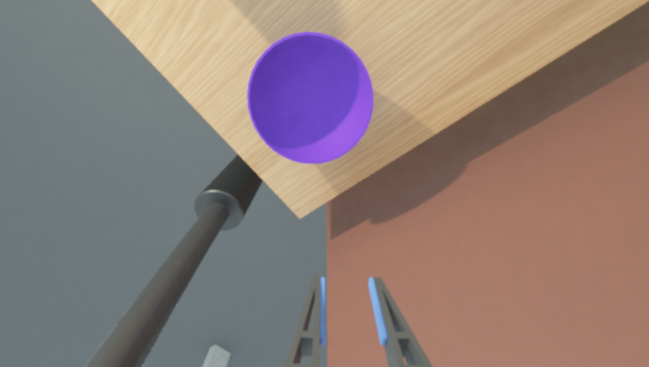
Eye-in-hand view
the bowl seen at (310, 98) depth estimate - 0.357 m
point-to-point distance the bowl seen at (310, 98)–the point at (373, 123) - 0.108 m
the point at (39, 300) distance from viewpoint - 1.773 m
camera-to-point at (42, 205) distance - 1.378 m
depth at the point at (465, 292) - 0.285 m
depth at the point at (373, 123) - 0.379 m
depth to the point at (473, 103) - 0.364 m
